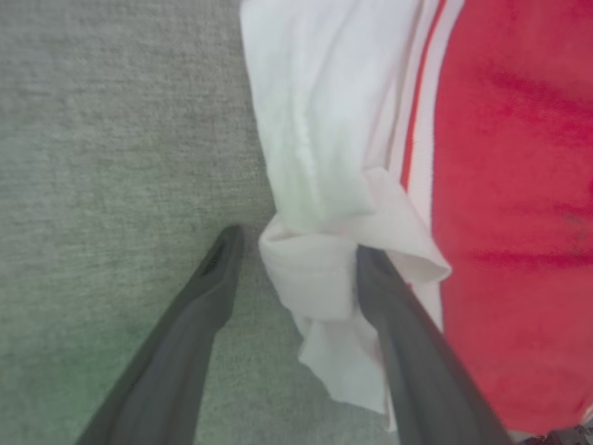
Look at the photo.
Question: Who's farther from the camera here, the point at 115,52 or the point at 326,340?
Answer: the point at 326,340

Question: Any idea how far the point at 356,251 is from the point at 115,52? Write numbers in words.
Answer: three inches

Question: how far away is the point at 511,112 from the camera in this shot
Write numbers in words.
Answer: four inches

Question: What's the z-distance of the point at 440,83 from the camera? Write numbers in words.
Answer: four inches

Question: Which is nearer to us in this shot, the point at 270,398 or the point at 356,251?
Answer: the point at 356,251

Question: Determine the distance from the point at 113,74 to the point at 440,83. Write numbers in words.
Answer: four inches

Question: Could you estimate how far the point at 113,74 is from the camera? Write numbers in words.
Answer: three inches

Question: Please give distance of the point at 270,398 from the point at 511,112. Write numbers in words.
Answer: five inches

